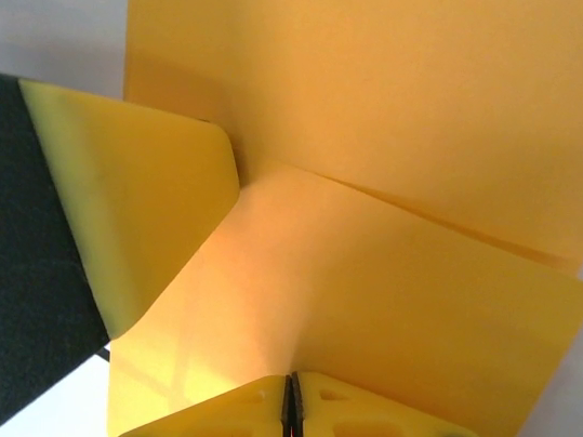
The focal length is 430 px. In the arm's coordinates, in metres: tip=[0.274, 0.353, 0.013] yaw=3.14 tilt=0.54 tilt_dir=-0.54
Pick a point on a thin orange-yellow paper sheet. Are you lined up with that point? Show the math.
Thin orange-yellow paper sheet: at (320, 277)
Where the gripper would land: (296, 391)
Error right in the image: about 0.006 m
Error up in the image: about 0.028 m
Image right, in the arm's axes = (cos(yaw), sin(yaw)) = (cos(3.14), sin(3.14)) = (-1.000, 0.002)
Image up, in the arm's axes = (-sin(yaw), cos(yaw)) = (-0.002, -1.000)
Move = error right * image right + error up * image up = 0.006 * (-1.000, 0.002) + 0.028 * (-0.002, -1.000) = (-0.006, -0.028) m
Goal = tip + move = (0.274, 0.353) + (-0.006, -0.028) = (0.268, 0.325) m
Length of the move = sqrt((-0.006)^2 + (-0.028)^2) = 0.029 m
Lined up (within 0.02 m)? 0.029 >= 0.02, so no
